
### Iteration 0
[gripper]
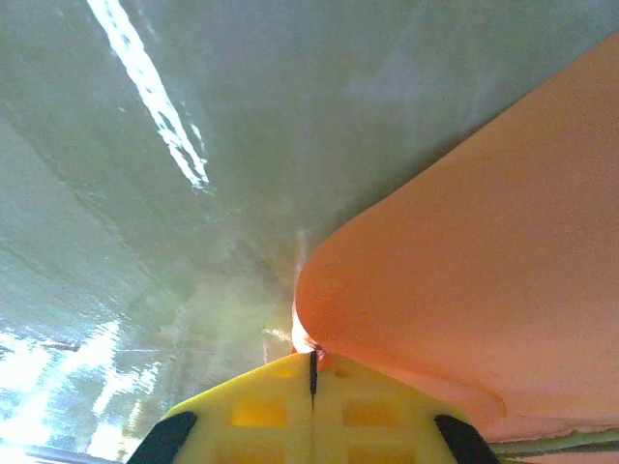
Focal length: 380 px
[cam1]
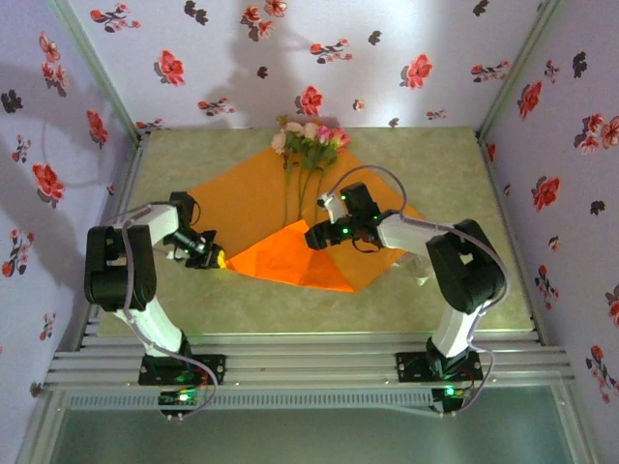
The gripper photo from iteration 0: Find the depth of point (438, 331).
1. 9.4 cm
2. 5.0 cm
1. 9.4 cm

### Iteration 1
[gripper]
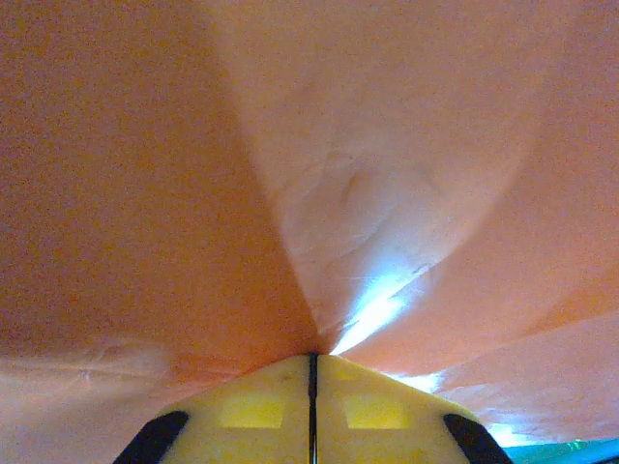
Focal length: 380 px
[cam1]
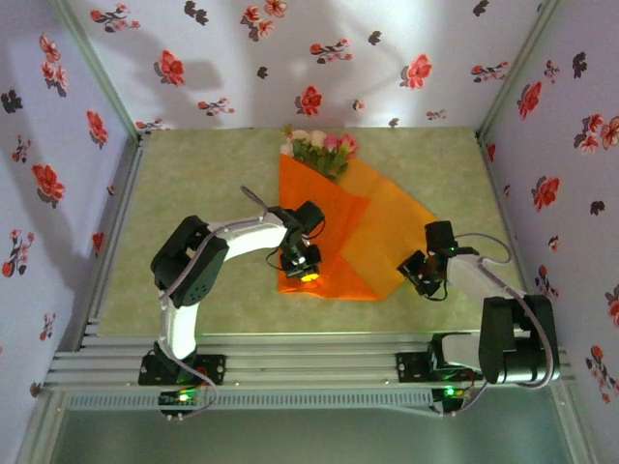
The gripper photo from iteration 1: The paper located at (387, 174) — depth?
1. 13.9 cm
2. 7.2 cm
2. 7.2 cm
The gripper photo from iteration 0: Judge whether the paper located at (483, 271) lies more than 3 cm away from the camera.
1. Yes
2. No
1. Yes
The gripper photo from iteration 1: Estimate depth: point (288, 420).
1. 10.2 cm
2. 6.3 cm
2. 6.3 cm
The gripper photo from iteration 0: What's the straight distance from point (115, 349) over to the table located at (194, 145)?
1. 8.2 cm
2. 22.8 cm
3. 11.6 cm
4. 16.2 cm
1. 8.2 cm
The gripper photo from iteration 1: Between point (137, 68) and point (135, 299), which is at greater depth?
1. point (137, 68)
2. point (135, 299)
2. point (135, 299)
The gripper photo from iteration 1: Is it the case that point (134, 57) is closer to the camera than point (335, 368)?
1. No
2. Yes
2. Yes
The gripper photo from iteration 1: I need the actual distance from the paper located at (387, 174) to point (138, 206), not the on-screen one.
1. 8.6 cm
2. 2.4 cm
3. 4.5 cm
3. 4.5 cm
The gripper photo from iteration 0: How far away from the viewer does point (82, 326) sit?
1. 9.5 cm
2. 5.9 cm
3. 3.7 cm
1. 9.5 cm
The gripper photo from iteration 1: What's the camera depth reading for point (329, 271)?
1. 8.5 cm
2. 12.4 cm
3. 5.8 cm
1. 8.5 cm
